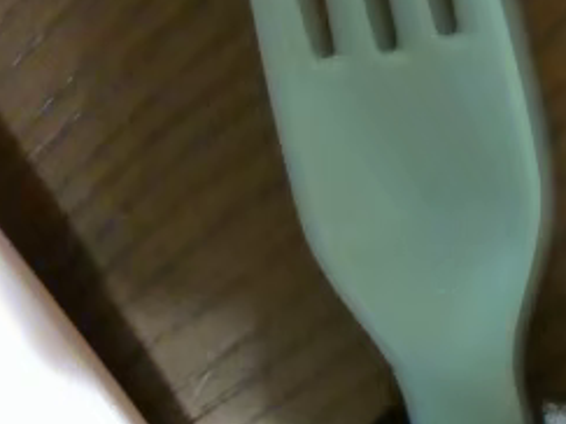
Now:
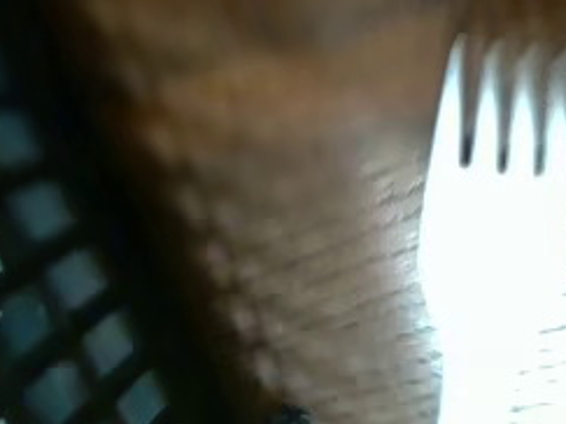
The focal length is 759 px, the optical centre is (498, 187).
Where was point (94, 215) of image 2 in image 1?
out of view
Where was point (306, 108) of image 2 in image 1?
out of view
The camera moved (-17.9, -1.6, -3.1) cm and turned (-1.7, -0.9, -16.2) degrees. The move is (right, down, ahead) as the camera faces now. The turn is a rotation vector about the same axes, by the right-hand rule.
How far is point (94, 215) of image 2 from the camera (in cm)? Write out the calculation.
Match in image 1: out of view, so can't triangulate
Depth ~ 13.5 cm
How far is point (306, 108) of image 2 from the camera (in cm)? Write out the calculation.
Match in image 1: out of view, so can't triangulate
Depth ~ 13.1 cm
